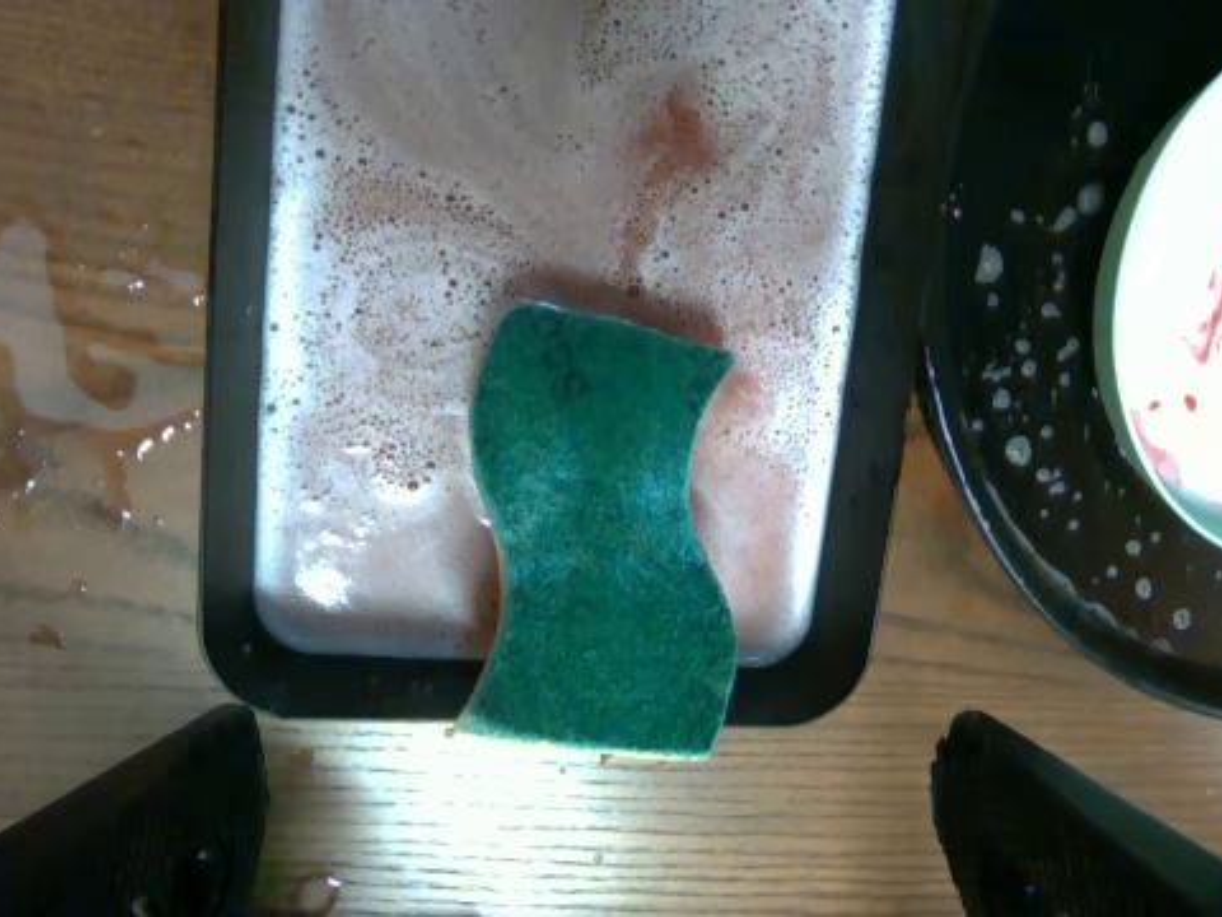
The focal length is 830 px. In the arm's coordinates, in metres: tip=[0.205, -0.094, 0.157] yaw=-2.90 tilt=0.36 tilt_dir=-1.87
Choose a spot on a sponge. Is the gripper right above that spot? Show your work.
Sponge: at (602, 523)
Spot straight below the gripper: (504, 508)
Error right in the image ≈ 0.026 m
Error up in the image ≈ -0.004 m
Image right, in the arm's axes = (cos(yaw), sin(yaw)) = (cos(-2.90), sin(-2.90)) = (-0.971, -0.239)
Image up, in the arm's axes = (-sin(yaw), cos(yaw)) = (0.239, -0.971)
Move = error right × image right + error up × image up = 0.026 × (-0.971, -0.239) + (-0.004) × (0.239, -0.971) = (-0.026, -0.002) m
New position = tip + move = (0.205, -0.094) + (-0.026, -0.002) = (0.179, -0.096) m
Length of the move = √((-0.026)² + (-0.002)²) = 0.026 m
Lined up (within 0.02 m)? 0.026 ≥ 0.02, so no
